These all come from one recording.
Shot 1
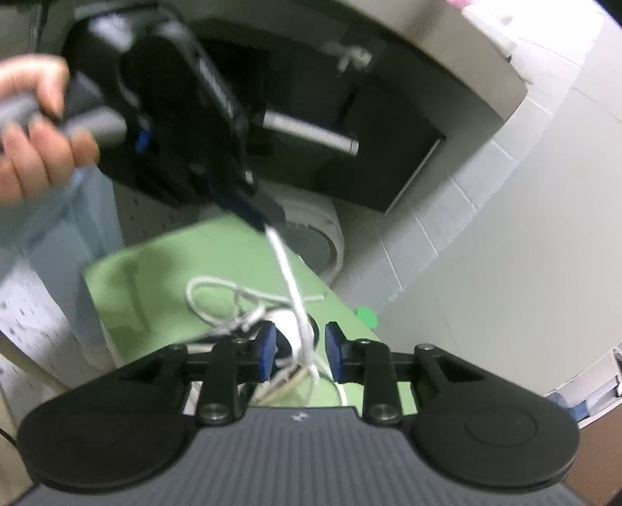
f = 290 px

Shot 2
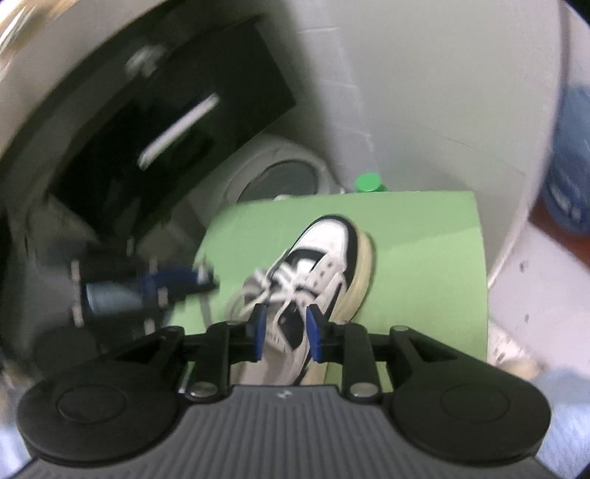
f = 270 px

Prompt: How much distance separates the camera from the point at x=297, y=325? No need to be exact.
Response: Approx. 8 in

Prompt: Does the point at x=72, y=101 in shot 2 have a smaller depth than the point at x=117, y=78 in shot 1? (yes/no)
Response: No

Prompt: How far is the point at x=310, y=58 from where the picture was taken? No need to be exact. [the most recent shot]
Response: Approx. 15 in

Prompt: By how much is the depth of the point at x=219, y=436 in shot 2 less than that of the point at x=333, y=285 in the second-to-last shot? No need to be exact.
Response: 27 in

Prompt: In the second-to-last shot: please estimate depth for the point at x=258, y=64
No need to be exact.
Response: Approx. 12 in

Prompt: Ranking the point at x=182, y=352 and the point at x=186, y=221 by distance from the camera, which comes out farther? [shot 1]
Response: The point at x=186, y=221

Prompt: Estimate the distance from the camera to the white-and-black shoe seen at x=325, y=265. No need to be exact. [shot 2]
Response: Approx. 10 in

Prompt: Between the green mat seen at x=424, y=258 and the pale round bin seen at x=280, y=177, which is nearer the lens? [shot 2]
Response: The green mat

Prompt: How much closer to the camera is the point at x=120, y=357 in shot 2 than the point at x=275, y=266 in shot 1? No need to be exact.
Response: 15 in

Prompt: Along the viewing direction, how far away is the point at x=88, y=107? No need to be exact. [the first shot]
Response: Approx. 4 in

